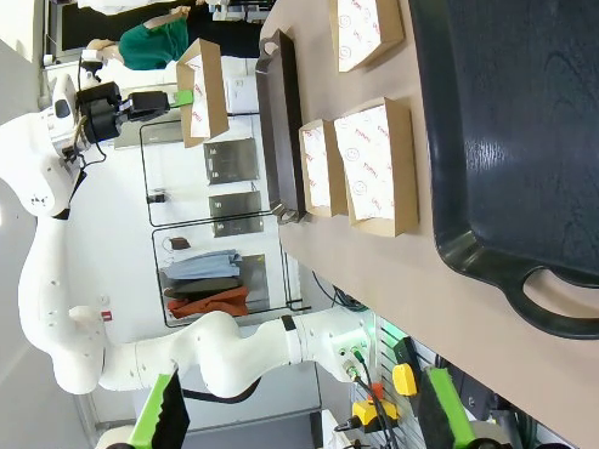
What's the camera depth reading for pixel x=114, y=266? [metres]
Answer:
4.31
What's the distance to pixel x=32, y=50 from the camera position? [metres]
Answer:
3.79
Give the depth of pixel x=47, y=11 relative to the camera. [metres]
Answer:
4.18
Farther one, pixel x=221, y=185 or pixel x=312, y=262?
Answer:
pixel x=221, y=185
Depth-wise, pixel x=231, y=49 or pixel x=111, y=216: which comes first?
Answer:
pixel x=231, y=49
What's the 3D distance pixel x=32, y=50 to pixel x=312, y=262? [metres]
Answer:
4.50
